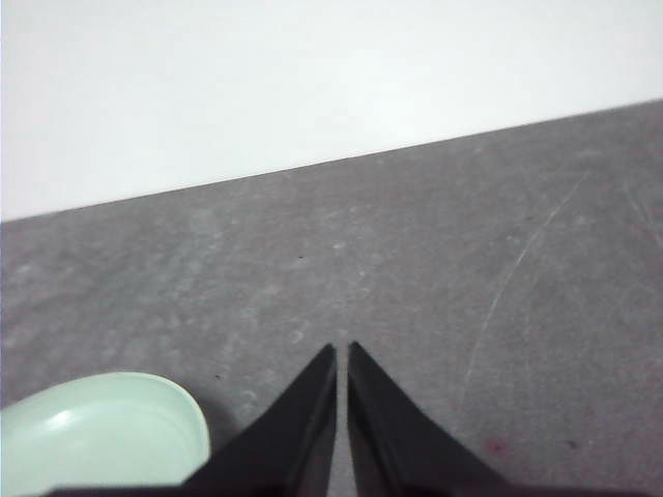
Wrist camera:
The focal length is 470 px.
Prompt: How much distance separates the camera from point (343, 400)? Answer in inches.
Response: 11.8 in

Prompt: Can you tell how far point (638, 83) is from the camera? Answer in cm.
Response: 64.4 cm

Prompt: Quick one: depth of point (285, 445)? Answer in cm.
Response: 7.6 cm

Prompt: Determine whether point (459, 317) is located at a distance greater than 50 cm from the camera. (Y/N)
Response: N

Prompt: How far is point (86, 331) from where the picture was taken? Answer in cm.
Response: 43.5 cm

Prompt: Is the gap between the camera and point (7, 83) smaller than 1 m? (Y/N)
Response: Y

